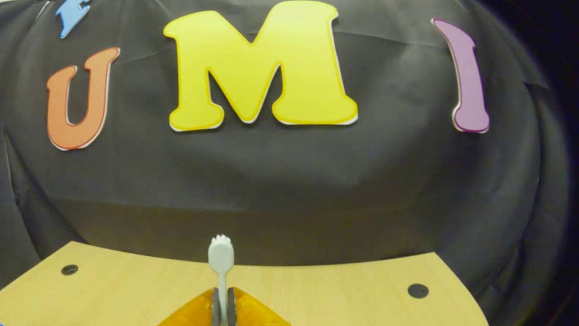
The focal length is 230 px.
Find the distance between the thin toothbrush at (221,264) and the camera. Give it in mm. Digits only.
117
Distance of the spot at (202,220) from the lens? Give it in mm. Digits only.
420
If you stretched a string from the spot at (256,152) straight to the thin toothbrush at (221,264), how long would it be? Give it in mm. Digits only.
297
How far off is the spot at (256,152) from whoever took this picture? Give it in mm. Digits only.
399
Give the 3D distance separating the spot at (329,158) and the spot at (202,220). Give it in mm. Digits only.
282
